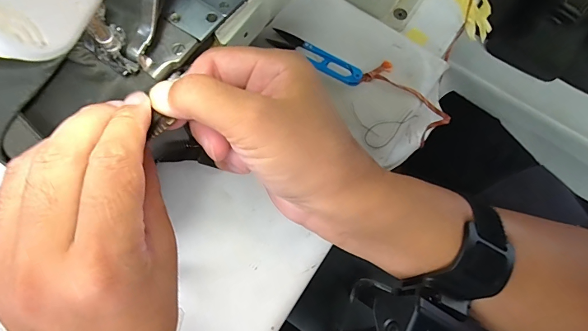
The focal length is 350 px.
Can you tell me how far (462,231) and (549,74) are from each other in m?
0.564

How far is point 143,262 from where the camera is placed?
144 millimetres

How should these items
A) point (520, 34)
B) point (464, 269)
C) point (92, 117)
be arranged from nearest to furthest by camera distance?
point (92, 117), point (464, 269), point (520, 34)

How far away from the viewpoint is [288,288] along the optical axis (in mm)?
296

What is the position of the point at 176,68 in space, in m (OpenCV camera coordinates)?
(-0.065, -0.054, 0.195)

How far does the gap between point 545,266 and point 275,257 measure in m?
0.191

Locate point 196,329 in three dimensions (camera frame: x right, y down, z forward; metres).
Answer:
(-0.077, 0.130, 0.279)

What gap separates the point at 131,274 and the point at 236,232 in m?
0.166

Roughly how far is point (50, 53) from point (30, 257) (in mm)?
85

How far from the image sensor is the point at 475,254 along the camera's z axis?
0.199 meters

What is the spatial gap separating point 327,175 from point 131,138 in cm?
9.2

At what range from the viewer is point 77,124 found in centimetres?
15.6

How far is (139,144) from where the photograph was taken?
0.518ft

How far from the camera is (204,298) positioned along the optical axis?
0.287 m

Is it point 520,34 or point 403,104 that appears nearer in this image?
point 403,104

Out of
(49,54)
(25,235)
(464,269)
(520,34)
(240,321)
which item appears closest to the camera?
(49,54)

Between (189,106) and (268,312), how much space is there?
197 mm

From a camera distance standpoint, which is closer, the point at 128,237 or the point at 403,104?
the point at 128,237

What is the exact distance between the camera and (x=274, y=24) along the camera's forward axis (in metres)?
0.360

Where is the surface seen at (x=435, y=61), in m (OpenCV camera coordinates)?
(0.143, -0.105, 0.356)

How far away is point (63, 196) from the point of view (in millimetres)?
136

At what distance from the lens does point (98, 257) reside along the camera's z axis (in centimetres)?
12.9

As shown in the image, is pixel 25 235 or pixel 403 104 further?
pixel 403 104
